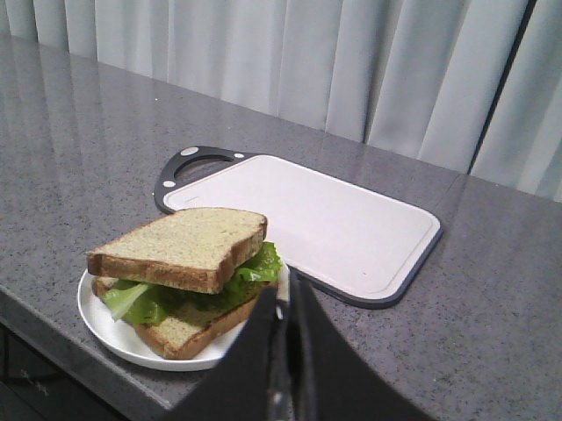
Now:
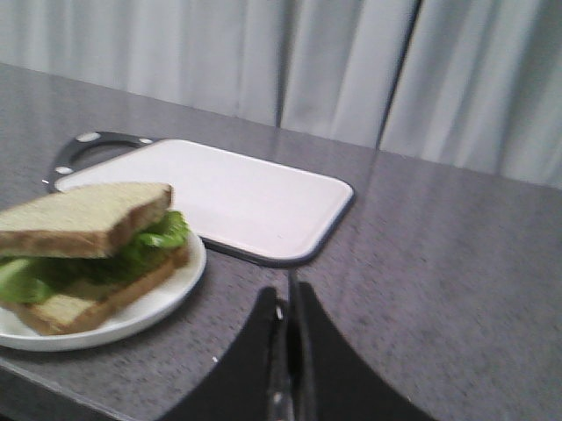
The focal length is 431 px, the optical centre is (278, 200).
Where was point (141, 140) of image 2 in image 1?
[235, 155]
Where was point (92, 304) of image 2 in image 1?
[198, 330]
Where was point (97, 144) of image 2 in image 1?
[197, 158]
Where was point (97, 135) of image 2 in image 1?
[197, 149]
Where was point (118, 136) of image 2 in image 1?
[215, 150]
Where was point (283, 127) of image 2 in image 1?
[368, 144]
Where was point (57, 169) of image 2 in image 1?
[164, 183]
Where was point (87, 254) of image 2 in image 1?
[197, 289]
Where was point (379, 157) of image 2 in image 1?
[470, 185]
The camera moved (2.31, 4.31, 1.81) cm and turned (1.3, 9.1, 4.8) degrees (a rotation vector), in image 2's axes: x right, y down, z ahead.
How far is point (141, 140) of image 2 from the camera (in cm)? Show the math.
Same point in image 1: (235, 155)
Lens distortion: small
Without the rotation = (235, 155) rotated by (-1.3, -9.1, -4.8) degrees = (161, 170)
Parallax in y = 170 − 140 = 30 px
Pixels from centre = 170 − 200 = -30 px
Depth = (focal length × move down − pixels from centre × move ahead) / parallax = (431 × 4.31 − (-30) × 1.81) / 30 = (1857.61 − (-54.3)) / 30 = 1911.91 / 30 = 63.7 cm
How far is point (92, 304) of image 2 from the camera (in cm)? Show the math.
Same point in image 1: (198, 330)
Lens distortion: small
Without the rotation = (198, 330) rotated by (-1.3, -9.1, -4.8) degrees = (136, 356)
Parallax in y = 356 − 304 = 52 px
Pixels from centre = 356 − 200 = 156 px
Depth = (focal length × move down − pixels from centre × move ahead) / parallax = (431 × 4.31 − 156 × 1.81) / 52 = (1857.61 − 282.36) / 52 = 1575.25 / 52 = 30.3 cm
